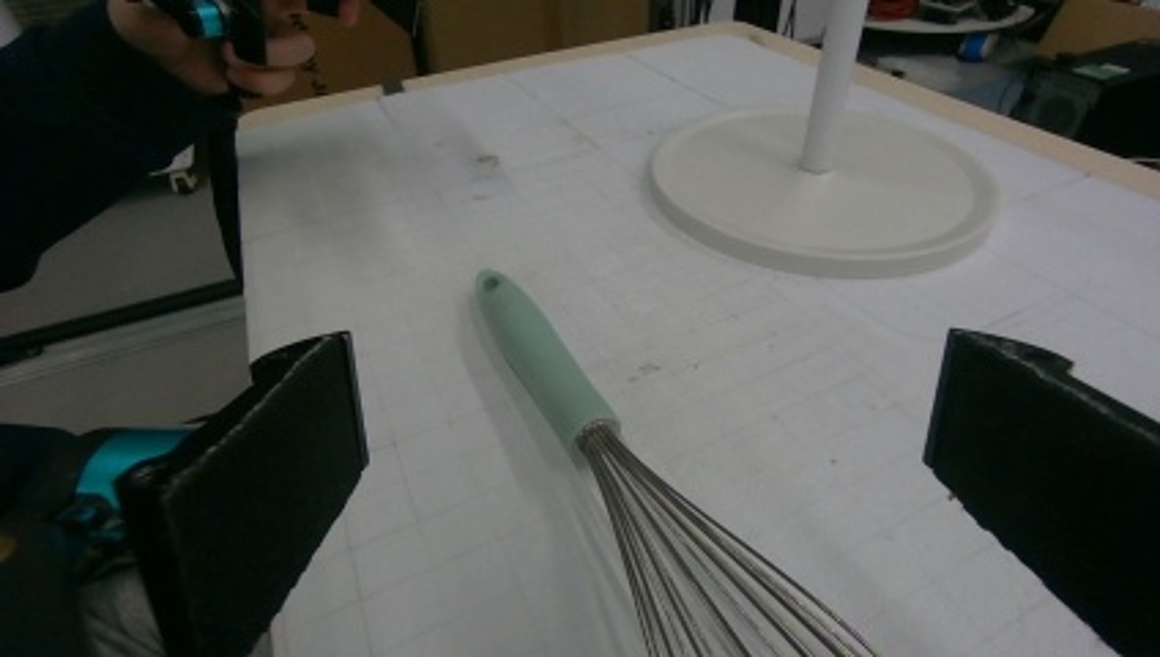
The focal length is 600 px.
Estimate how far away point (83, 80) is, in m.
0.343
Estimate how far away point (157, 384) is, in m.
1.142
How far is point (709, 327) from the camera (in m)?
0.284
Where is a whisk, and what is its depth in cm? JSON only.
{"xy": [723, 606], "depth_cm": 18.4}
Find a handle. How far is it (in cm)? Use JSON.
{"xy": [573, 406], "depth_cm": 21.6}
